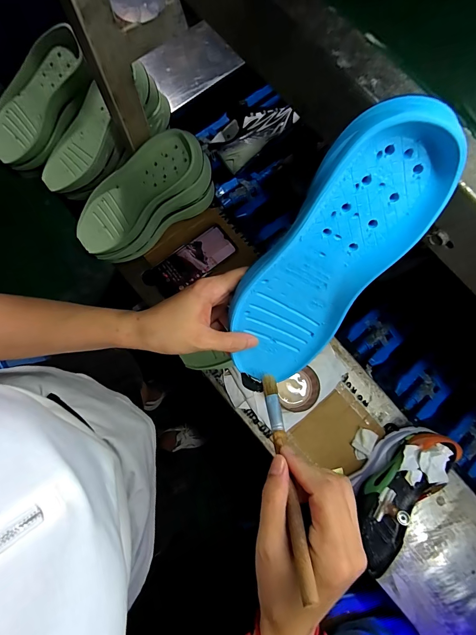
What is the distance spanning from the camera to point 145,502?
36.0cm

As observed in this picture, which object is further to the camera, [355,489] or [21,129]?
[21,129]

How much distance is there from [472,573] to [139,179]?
88.3 centimetres

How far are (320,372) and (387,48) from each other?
46.6 cm

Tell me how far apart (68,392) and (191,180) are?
36.0 cm

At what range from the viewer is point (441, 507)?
558 millimetres

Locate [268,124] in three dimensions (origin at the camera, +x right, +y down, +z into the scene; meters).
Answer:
(0.065, -0.412, 0.666)

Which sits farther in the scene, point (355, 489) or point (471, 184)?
point (355, 489)

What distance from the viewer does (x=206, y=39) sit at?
0.686 meters

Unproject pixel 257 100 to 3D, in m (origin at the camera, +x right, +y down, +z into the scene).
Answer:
(0.049, -0.523, 0.750)

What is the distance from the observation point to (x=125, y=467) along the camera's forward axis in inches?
13.92

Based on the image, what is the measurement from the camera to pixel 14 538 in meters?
0.180

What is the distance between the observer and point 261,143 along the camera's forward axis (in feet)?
2.193

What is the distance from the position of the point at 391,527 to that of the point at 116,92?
2.467ft

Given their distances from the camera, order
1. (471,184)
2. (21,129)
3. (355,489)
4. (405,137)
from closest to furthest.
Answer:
(405,137)
(471,184)
(355,489)
(21,129)

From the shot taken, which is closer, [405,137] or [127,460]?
[405,137]

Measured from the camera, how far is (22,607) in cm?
16.6

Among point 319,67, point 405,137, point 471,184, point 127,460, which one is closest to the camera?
point 405,137

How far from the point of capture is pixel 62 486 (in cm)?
20.3

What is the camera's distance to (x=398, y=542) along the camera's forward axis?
0.488 metres

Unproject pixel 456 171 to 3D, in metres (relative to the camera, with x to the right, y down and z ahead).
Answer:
(0.134, -0.089, 0.188)

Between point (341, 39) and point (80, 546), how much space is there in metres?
0.422

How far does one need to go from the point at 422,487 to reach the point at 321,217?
1.712ft
